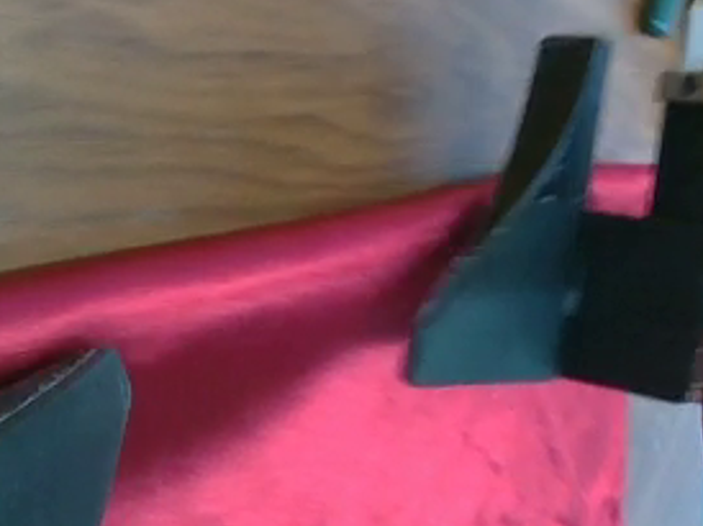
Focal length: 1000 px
Q: Give me the depth of the spot at (26,170). Report lengths in centimeters.
A: 15.2 cm.
Q: Measure how far the spot at (665,142) and the spot at (101,121) are from each other. Report lengths in centimeters.
A: 19.0 cm.
Q: Out of the spot at (144,170) and the spot at (339,314), which is closer in?
A: The spot at (144,170).
Q: Can you tell how much farther the camera is from the spot at (601,293) than from the spot at (101,121) in centimeters?
A: 12.1 cm.
Q: I'd like the distance from the camera to the spot at (216,147). Report lengths in centimeters.
A: 19.1 cm.
